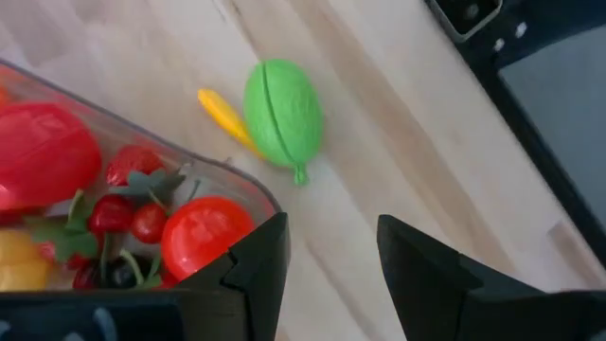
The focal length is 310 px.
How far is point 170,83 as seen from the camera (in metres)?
0.22

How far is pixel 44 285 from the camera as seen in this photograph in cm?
16.5

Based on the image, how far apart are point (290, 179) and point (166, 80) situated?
11.2 centimetres

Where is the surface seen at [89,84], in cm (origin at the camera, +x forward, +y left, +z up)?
(20.9, 14.9, 6.1)

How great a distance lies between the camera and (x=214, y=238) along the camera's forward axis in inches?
6.65

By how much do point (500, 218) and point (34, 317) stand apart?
0.900ft

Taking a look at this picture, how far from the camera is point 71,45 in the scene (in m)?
0.21

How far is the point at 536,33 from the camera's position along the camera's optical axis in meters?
0.22

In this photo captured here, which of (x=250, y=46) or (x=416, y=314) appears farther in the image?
(x=250, y=46)

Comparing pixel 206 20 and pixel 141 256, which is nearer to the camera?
pixel 141 256

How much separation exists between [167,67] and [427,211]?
0.22 m

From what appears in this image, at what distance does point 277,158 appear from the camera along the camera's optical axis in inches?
7.52

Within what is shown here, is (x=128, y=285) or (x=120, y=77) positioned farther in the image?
(x=120, y=77)

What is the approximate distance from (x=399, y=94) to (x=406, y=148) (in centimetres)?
4.2

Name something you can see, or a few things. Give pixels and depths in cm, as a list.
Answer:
- lime green fruit (282, 112): 17.9 cm

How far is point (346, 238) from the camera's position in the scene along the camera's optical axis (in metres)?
0.22

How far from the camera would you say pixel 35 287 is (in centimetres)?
16.2

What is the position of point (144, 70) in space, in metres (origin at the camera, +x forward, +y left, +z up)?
(0.215, 0.114, 0.073)
